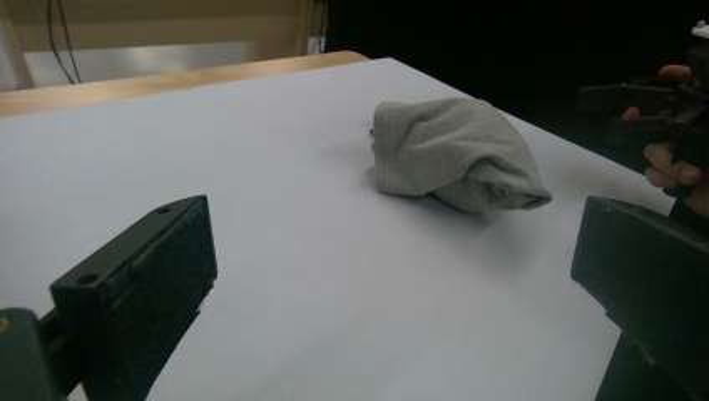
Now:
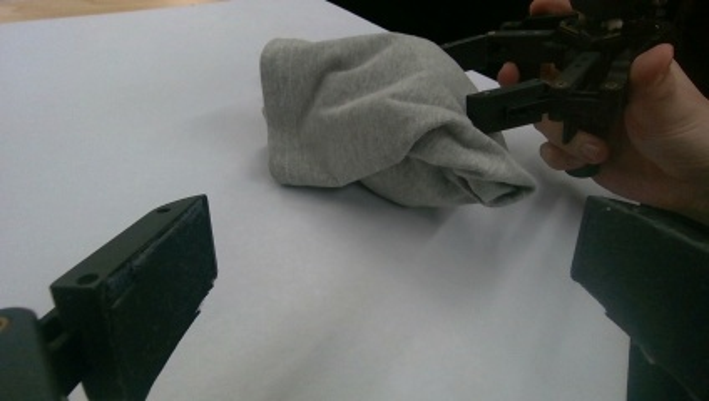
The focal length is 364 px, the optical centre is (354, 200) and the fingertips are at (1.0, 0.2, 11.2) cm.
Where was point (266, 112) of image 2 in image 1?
[374, 147]
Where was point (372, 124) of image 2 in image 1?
[443, 155]
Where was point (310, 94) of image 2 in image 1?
[403, 136]
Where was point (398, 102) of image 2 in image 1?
[460, 142]
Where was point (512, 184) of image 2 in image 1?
[533, 195]
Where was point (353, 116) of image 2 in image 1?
[431, 150]
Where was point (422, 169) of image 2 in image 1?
[475, 184]
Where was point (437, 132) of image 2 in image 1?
[483, 161]
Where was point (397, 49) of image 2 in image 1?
[460, 108]
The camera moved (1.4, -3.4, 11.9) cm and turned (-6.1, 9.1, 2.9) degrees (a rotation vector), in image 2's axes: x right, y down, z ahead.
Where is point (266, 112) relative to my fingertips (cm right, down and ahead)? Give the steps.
In image 1: (374, 147)
Lens distortion: small
Corrected for the turn = (374, 147) rotated by (6.1, -9.1, -2.9) degrees = (312, 107)
Parallax in x = 312 - 266 = 46 px
Pixels from centre = 312 - 354 = -42 px
Depth = (focal length * move right - pixels from centre * move ahead) / parallax = (364 * 1.4 - (-42) * 11.9) / 46 = (509.6 - (-499.8)) / 46 = 1009.4 / 46 = 21.9 cm
Right of the camera = (x - centre x) * depth / focal length = (266 - 354) * 21.9 / 364 = -5.3 cm
Down from the camera = (y - centre y) * depth / focal length = (112 - 200) * 21.9 / 364 = -5.3 cm
Offset = (right, down, depth) - fingertips = (-5.3, -5.3, 21.9) - (1.0, 0.2, 11.2) = (-6.3, -5.5, 10.7) cm
Between the fingers? no
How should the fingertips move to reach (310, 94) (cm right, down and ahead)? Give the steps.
In image 1: (403, 136)
Lens distortion: small
Corrected for the turn = (403, 136) rotated by (6.1, -9.1, -2.9) degrees = (341, 95)
Parallax in x = 341 - 310 = 31 px
Pixels from centre = 341 - 354 = -13 px
Depth = (focal length * move right - pixels from centre * move ahead) / parallax = (364 * 1.4 - (-13) * 11.9) / 31 = (509.6 - (-154.7)) / 31 = 664.3 / 31 = 21.4 cm
Right of the camera = (x - centre x) * depth / focal length = (310 - 354) * 21.4 / 364 = -2.6 cm
Down from the camera = (y - centre y) * depth / focal length = (94 - 200) * 21.4 / 364 = -6.2 cm
Offset = (right, down, depth) - fingertips = (-2.6, -6.2, 21.4) - (1.0, 0.2, 11.2) = (-3.6, -6.4, 10.2) cm
Between the fingers? no
